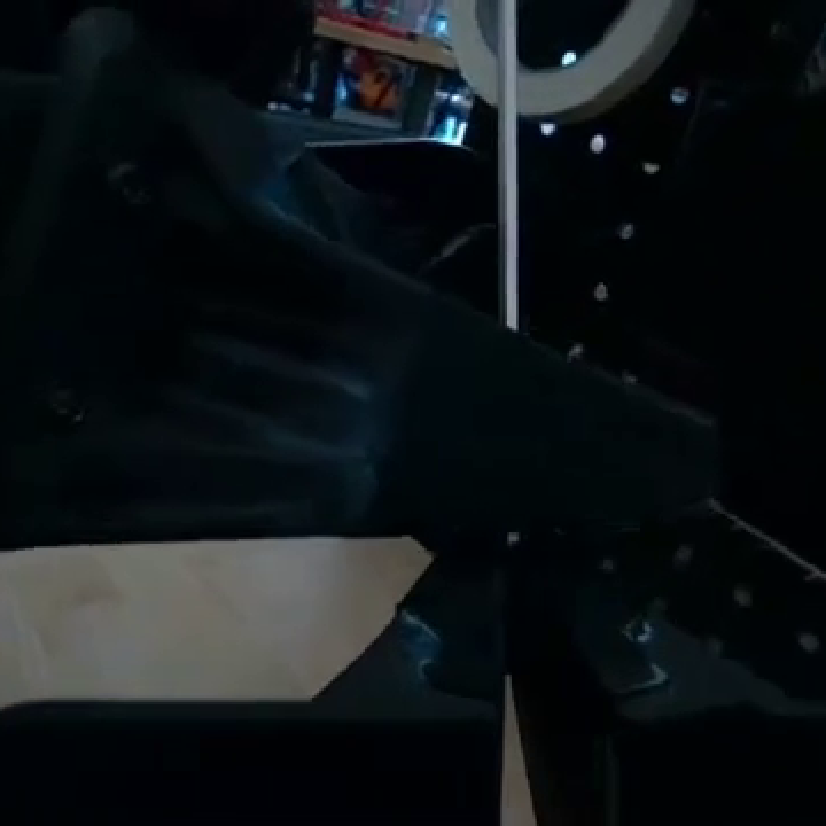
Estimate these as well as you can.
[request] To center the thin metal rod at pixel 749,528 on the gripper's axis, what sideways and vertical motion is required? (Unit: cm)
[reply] Right 13.5 cm / down 11.0 cm
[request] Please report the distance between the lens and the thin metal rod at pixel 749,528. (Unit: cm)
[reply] 33.7 cm
